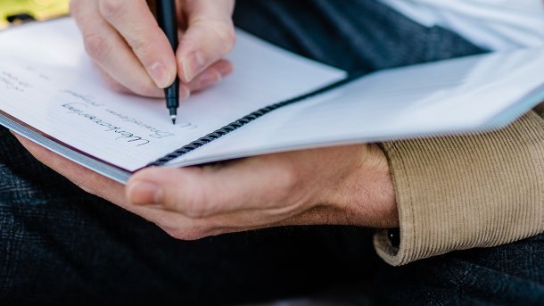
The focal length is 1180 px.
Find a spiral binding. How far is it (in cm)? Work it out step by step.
Position in the image: (244, 121)
Endpoints: (149, 165), (357, 76)
Size in pixels = √((357 − 149)² + (165 − 76)²) = 226 px
Actual size ≈ 11.4 cm
Distance = focal length × actual size / size in pixels = 1180 × 11.4 / 226 = 59.5 cm
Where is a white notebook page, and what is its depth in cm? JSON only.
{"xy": [407, 102], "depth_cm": 55.4}
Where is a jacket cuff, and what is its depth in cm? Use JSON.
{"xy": [474, 188], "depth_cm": 58.4}
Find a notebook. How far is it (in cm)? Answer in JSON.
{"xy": [243, 103], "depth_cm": 64.2}
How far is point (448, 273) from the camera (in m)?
0.610
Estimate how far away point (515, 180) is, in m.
0.583
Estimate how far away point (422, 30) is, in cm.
75.6
